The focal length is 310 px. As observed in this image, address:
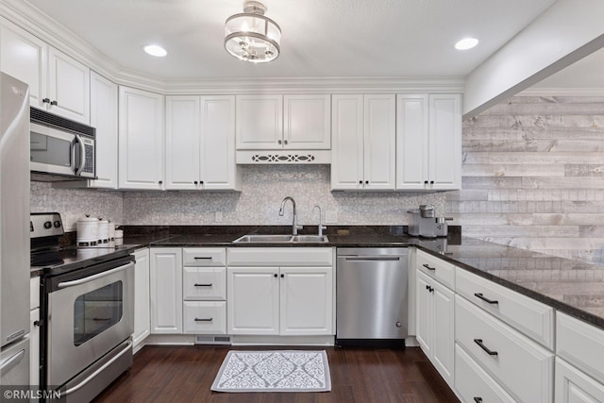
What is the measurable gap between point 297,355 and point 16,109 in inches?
92.1

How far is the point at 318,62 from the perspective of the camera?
2.62m

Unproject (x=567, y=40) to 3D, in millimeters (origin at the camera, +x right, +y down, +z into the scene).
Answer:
(1486, -903, 1713)

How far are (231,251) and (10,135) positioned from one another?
1.65m

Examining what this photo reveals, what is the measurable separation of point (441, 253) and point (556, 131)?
2187mm

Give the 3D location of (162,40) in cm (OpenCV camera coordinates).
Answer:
(-103, -120, 227)

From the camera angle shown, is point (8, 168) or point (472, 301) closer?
point (8, 168)

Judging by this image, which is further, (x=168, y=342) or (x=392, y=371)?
(x=168, y=342)

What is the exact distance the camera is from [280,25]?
6.74ft

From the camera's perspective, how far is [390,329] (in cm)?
262

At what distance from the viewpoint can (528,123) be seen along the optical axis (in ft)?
10.2

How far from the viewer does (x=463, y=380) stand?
1.75 metres

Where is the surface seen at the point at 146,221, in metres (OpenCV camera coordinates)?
(-1.66, 0.21, 3.27)

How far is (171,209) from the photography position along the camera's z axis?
129 inches

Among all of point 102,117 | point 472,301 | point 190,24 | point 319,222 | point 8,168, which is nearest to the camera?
point 8,168

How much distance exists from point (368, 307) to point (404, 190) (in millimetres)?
1160

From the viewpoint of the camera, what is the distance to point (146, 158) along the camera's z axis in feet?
9.49

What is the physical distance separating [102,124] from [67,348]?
1.76m

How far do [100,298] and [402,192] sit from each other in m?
2.77

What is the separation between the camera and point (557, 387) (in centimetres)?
109

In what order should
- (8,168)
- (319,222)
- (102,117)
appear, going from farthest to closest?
(319,222) → (102,117) → (8,168)

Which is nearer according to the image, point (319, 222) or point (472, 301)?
point (472, 301)

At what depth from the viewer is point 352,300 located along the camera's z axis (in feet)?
8.61
